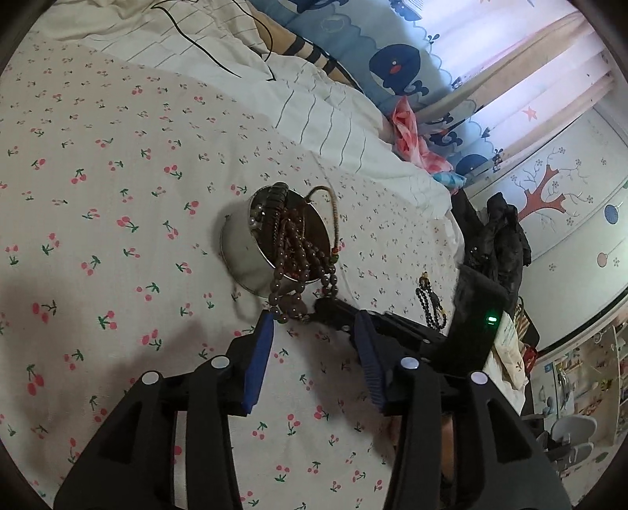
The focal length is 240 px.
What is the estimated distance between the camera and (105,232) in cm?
11.3

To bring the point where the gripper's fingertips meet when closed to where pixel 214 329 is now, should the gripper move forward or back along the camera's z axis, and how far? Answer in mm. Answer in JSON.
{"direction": "forward", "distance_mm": 27}

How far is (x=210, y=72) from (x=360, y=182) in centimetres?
34.7

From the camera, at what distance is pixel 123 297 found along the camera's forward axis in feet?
0.340

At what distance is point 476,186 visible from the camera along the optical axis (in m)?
1.355

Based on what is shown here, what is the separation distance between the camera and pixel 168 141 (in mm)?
188

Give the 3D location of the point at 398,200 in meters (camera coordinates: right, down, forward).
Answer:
(0.211, -0.137, 0.558)

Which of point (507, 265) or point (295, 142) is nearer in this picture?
point (295, 142)

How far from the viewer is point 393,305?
0.335 meters

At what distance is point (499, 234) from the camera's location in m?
0.785

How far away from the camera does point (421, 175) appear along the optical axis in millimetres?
743

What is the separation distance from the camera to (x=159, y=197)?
163mm

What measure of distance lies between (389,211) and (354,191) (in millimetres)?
111

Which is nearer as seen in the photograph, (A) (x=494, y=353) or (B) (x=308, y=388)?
(B) (x=308, y=388)

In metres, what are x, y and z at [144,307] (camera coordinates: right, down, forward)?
(-0.096, 0.029, 0.112)

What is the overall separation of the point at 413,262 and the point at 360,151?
28.0 cm

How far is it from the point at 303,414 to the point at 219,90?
405 mm

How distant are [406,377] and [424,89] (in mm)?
1127

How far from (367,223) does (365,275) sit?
103 mm

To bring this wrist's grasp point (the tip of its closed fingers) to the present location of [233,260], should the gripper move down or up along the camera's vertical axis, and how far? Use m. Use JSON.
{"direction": "up", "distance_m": 0.031}

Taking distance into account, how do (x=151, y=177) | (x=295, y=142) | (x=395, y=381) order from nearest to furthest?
(x=395, y=381)
(x=151, y=177)
(x=295, y=142)

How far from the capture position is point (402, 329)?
20.1 centimetres

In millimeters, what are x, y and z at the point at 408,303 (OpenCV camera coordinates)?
(156, 77, 365)

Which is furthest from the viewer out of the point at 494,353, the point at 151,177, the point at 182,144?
the point at 494,353

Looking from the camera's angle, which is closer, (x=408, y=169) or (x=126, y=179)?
(x=126, y=179)

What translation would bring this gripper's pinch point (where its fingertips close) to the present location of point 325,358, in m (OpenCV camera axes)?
(0.013, 0.059, 0.078)

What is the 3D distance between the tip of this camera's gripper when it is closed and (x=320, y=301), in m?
0.091
